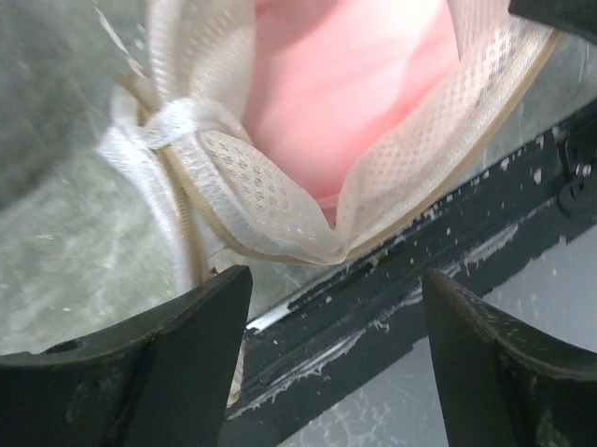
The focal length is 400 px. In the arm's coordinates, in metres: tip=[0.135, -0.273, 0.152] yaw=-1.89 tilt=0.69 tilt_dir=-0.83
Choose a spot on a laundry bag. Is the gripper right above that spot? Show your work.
Laundry bag: pixel (198, 132)
Where the gripper would land: (325, 261)
Offset right in the picture ≈ -0.043 m
Offset up in the picture ≈ 0.051 m
Picture right, in the arm's axes = (cos(yaw), sin(yaw)) = (cos(-1.89), sin(-1.89)) = (-0.314, -0.949)
Picture up, in the arm's axes = (-sin(yaw), cos(yaw)) = (0.949, -0.314)
Move = offset right × picture right + offset up × picture up = -0.043 × (-0.314, -0.949) + 0.051 × (0.949, -0.314) = (0.062, 0.025) m
Goal = tip + move = (0.135, -0.273) + (0.062, 0.025) = (0.197, -0.248) m
Length of the move = √(0.062² + 0.025²) = 0.067 m
Lined up (within 0.02 m)? 0.067 ≥ 0.02, so no
